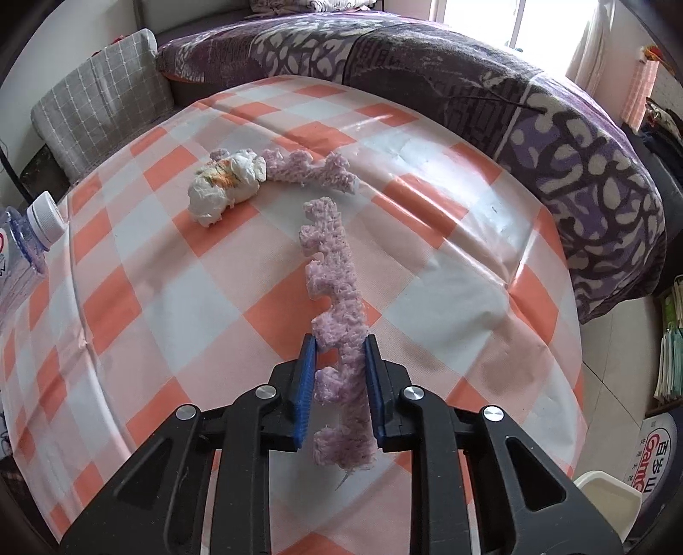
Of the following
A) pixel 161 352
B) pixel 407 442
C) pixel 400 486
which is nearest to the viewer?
pixel 407 442

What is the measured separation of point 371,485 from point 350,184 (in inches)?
7.14

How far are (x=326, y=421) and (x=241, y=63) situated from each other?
691 millimetres

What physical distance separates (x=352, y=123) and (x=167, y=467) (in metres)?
0.285

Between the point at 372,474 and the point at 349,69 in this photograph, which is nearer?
the point at 372,474

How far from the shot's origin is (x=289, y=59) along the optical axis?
361 mm

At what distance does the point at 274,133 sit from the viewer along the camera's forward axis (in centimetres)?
21.6

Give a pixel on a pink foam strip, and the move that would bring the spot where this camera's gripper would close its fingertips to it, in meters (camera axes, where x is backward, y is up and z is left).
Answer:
[335, 290], offset (-0.001, 0.030, 0.004)

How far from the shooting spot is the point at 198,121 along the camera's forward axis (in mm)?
249

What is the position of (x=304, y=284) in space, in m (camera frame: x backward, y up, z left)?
(-0.152, -0.003, 0.021)

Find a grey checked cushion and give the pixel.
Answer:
[103,94]

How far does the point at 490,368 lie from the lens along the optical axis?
0.122 m

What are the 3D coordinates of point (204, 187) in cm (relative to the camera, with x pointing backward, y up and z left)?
(-15.2, 6.1, 9.2)

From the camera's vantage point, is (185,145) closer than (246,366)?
No

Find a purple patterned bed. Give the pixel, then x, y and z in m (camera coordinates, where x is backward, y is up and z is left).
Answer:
[470,86], at (-0.232, 0.240, -0.160)

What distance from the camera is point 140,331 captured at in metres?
0.133

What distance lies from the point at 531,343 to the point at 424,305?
0.076m

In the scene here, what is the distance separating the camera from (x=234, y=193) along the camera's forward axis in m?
0.169

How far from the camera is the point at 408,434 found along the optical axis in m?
0.064

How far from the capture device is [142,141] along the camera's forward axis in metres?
0.249

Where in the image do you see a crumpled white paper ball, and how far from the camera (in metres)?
[226,188], 0.162 metres
